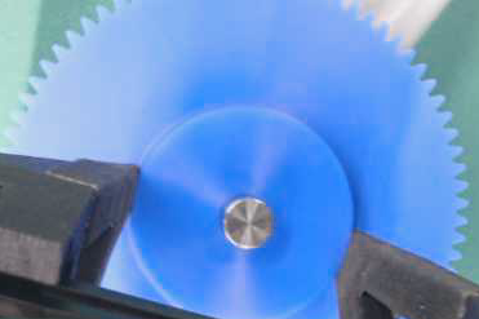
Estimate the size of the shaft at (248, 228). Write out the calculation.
Physical size: about 1.1 cm
Endpoints: (248, 196), (248, 249)
Apparent size = 249 - 196 = 53 px
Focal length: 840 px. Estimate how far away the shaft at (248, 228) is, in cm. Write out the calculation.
Depth = focal length * physical size / apparent size = 840 * 1.1 / 53 = 17.4 cm
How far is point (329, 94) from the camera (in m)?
0.178
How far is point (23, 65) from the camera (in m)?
0.226
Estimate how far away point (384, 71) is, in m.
0.177
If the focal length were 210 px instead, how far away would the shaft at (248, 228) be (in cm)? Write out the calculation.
Depth = focal length * physical size / apparent size = 210 * 1.1 / 53 = 4.4 cm
